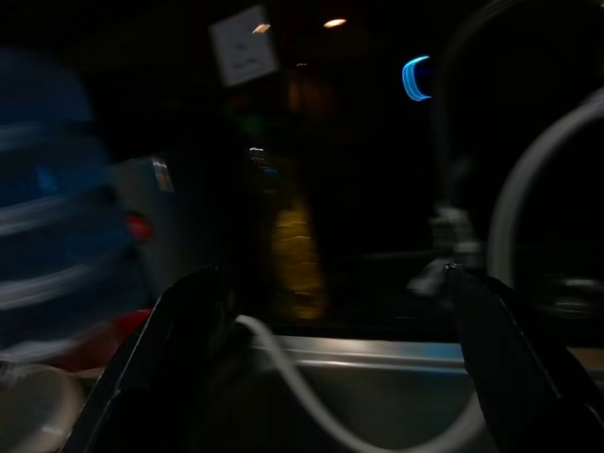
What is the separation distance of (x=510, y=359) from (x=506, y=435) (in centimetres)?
1.4

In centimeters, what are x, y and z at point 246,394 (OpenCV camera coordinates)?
(-6.4, 20.7, 44.5)

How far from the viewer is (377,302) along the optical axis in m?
0.488

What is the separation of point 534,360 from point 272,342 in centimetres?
43.6

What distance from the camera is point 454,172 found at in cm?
38.9

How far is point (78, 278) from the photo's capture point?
53.3 cm

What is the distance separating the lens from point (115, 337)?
0.441m

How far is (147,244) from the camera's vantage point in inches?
19.57

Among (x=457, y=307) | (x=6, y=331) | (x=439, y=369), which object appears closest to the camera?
(x=457, y=307)

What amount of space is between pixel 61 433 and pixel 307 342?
0.262 meters

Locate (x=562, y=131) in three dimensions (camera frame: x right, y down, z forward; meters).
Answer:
(0.187, -0.062, 0.270)

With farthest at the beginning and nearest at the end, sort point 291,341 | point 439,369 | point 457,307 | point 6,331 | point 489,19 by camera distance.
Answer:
1. point 6,331
2. point 291,341
3. point 439,369
4. point 489,19
5. point 457,307

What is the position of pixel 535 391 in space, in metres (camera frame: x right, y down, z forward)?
(0.042, 0.031, 0.067)

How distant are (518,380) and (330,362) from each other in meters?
0.404

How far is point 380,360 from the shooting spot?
425mm

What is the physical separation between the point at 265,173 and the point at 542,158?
293mm

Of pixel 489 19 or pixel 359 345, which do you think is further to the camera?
pixel 359 345

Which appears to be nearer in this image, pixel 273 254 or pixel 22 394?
pixel 22 394

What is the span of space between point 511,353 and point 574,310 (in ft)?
1.261

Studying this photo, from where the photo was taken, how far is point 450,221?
0.388 meters

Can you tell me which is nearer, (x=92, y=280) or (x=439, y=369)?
(x=439, y=369)

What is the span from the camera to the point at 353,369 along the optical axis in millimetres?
437

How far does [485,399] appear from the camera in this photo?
0.081 m
